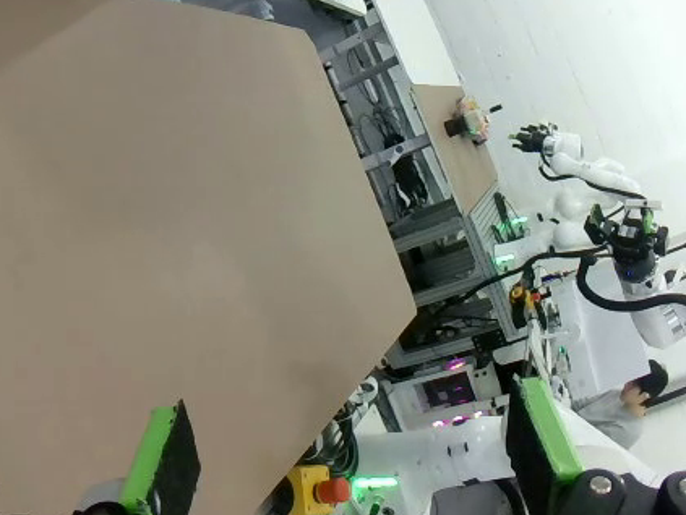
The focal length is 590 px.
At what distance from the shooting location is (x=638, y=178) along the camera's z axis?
12.226ft

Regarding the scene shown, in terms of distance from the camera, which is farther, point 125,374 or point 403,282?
point 403,282

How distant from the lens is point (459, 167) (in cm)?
257.8

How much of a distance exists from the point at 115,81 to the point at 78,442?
37.1cm

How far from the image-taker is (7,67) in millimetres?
447

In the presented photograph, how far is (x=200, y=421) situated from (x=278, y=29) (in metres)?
0.694

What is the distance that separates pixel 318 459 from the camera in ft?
2.904

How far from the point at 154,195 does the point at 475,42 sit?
3881mm

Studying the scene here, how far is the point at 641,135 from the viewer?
11.985 feet

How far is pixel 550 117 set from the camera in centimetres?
389.5

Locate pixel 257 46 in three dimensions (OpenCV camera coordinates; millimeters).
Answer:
(-135, -332, 879)

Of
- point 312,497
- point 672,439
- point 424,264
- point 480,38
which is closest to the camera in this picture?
point 312,497

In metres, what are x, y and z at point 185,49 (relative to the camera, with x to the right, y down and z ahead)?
(-0.201, -0.265, 0.703)

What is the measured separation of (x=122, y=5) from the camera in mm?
611

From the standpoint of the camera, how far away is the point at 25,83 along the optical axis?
0.463 metres

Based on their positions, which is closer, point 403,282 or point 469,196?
point 403,282

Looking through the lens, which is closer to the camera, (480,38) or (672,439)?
(672,439)

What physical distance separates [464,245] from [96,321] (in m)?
2.551

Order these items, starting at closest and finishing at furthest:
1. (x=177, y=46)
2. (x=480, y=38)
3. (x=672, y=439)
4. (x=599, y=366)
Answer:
(x=177, y=46), (x=599, y=366), (x=672, y=439), (x=480, y=38)

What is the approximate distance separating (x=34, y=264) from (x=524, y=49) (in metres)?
4.027

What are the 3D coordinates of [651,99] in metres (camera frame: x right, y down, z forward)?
(2.125, -1.054, 3.565)

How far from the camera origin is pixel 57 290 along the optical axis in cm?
44.6

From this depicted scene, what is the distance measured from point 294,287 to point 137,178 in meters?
0.277
